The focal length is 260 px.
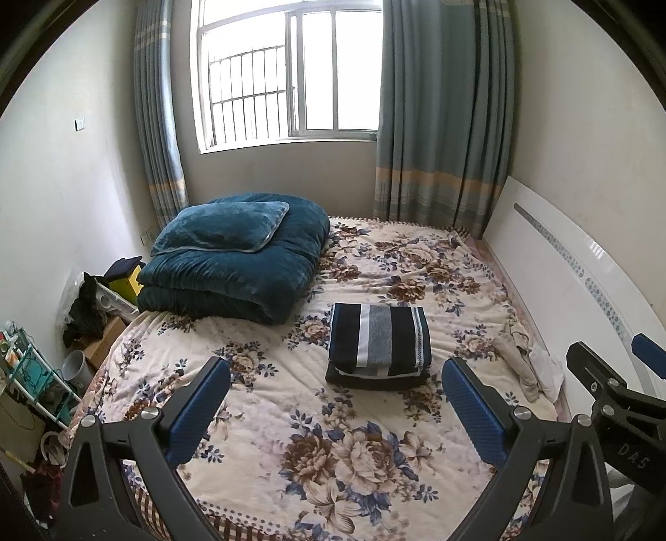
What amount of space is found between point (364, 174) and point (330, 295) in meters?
0.957

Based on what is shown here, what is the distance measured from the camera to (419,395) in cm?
67.3

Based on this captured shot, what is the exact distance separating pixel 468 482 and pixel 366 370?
44.7 cm

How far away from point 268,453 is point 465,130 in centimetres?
177.1

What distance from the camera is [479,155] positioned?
129.0 cm

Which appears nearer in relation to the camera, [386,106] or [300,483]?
[300,483]

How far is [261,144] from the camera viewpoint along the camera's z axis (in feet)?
5.197

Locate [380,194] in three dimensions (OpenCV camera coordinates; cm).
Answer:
(30.4, -48.9, 156.7)

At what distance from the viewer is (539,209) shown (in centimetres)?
95.5

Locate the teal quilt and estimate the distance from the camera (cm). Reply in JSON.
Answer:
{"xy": [237, 271], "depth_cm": 83.5}

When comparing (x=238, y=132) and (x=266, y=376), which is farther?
(x=238, y=132)

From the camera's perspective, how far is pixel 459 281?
1.070 m

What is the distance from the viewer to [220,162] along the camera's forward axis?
167.8 cm

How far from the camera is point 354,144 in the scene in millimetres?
1490

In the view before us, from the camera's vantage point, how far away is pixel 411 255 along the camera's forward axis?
122.9 centimetres

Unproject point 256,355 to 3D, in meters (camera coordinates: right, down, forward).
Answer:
(-0.256, 0.281, 0.791)

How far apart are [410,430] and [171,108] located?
2.321 meters

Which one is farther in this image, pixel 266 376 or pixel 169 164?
pixel 169 164
